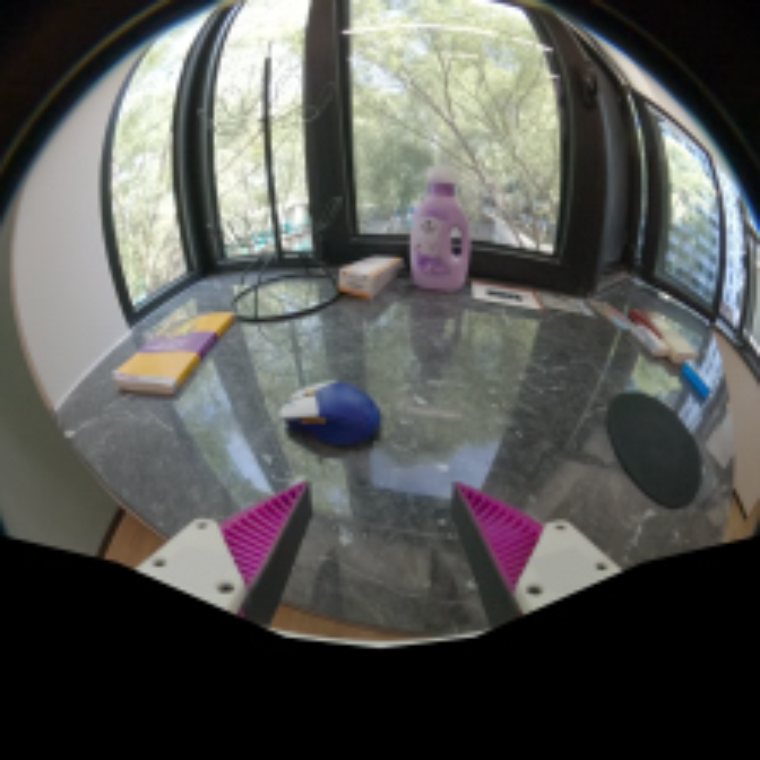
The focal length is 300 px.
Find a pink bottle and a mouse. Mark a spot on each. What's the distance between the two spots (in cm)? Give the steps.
Pink bottle: at (435, 266), depth: about 58.5 cm
Mouse: at (334, 412), depth: about 28.5 cm
Difference across the image: about 31.3 cm
Depth difference = 58.5 - 28.5 = 30.0 cm
Straight-line distance = sqrt(difference across the image^2 + depth difference^2) = sqrt(31.3^2 + 30.0^2) = 43.4 cm
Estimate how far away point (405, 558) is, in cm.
19.9
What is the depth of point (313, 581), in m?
0.182
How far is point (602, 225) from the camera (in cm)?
49.9
